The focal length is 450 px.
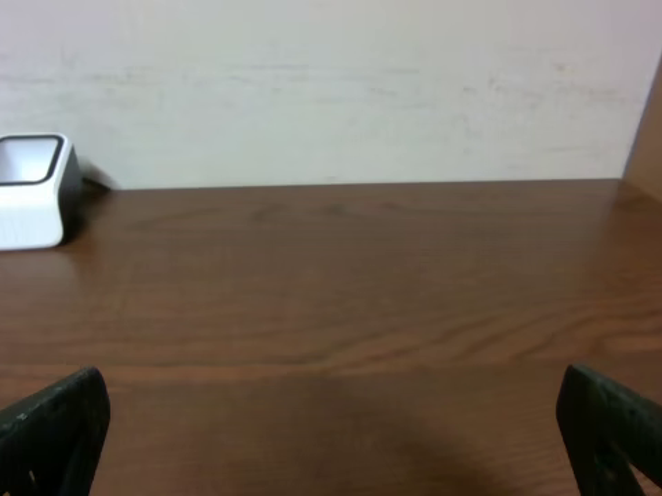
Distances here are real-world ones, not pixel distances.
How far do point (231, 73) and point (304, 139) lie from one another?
115mm

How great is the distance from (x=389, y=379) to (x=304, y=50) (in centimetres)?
37.8

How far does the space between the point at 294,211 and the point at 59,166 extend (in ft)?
0.822

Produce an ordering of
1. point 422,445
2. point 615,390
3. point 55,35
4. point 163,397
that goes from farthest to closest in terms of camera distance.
point 55,35, point 163,397, point 422,445, point 615,390

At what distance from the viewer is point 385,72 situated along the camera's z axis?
1.745 feet

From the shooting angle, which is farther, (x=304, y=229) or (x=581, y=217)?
(x=581, y=217)

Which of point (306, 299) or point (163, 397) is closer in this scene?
point (163, 397)

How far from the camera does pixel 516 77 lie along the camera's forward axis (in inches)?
21.80

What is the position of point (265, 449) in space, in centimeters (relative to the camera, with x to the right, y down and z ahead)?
(-4.0, 12.2, 26.9)

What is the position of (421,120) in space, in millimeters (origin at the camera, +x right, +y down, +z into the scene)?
(114, -162, 567)

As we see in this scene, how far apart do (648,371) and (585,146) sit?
0.380 meters

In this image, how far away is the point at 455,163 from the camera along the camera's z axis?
0.604 m

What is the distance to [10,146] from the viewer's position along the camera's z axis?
17.96 inches

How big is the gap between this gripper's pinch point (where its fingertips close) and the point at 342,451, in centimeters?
19.6

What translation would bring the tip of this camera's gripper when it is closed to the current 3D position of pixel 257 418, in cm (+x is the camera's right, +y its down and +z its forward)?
(-4.7, 7.6, 19.4)

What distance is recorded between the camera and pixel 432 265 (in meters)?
0.450

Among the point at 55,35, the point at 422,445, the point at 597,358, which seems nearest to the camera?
the point at 422,445

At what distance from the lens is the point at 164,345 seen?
342 millimetres

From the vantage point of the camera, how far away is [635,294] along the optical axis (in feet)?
1.362

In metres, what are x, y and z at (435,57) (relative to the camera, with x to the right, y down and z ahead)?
(0.123, -0.227, 0.530)

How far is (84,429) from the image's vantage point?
0.085 m

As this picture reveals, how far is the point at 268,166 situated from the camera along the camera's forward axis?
0.573 m

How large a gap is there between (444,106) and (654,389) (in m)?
0.380

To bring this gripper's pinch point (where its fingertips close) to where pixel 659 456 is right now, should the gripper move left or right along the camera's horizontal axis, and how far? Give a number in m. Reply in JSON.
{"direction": "right", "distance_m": 0.051}

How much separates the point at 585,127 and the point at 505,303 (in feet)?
1.133

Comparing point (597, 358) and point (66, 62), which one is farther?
point (66, 62)

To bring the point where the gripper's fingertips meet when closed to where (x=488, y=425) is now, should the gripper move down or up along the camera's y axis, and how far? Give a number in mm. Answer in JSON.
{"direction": "down", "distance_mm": 80}
